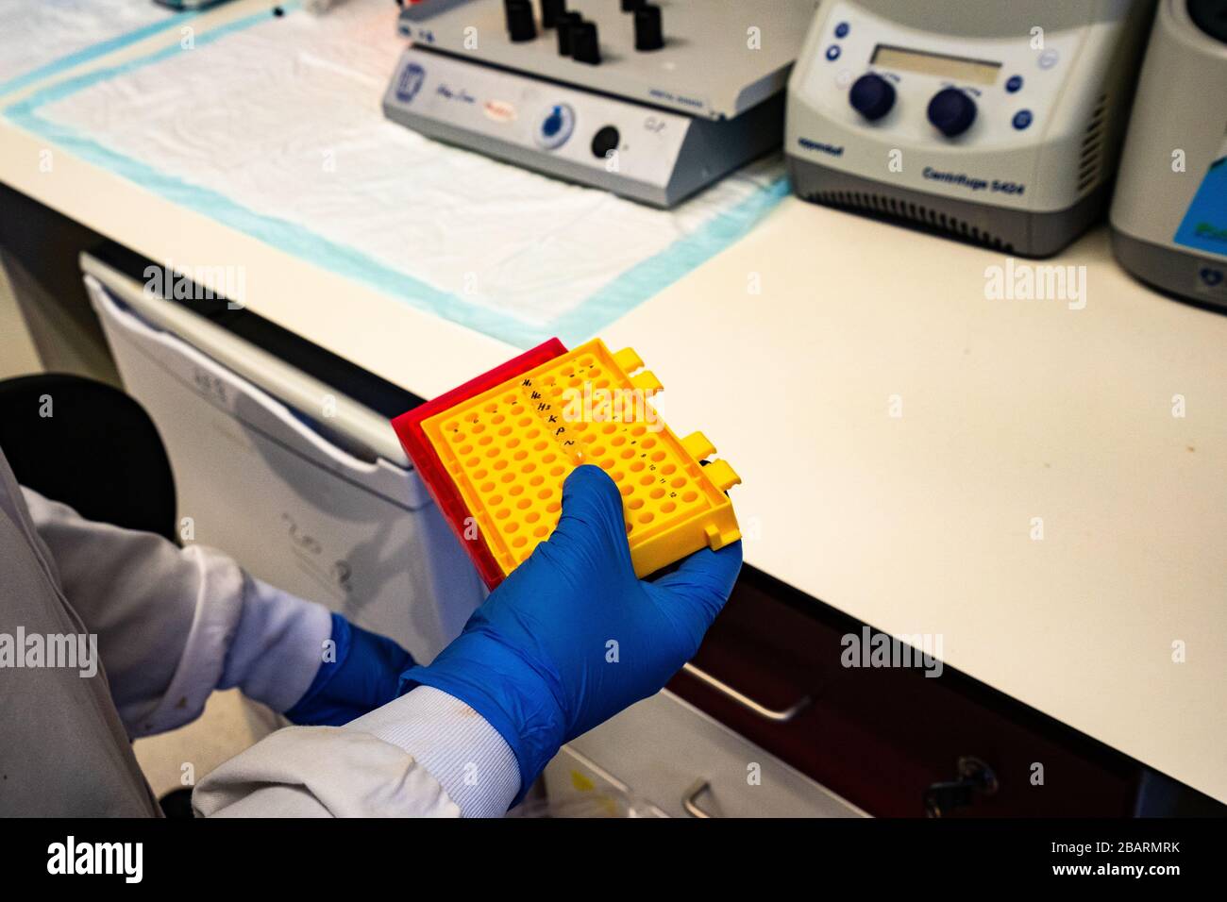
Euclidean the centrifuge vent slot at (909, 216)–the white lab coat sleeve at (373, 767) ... 0.721 m
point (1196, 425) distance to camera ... 1.134 m
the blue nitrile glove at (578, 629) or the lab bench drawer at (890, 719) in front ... the blue nitrile glove
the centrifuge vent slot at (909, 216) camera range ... 1.371 m
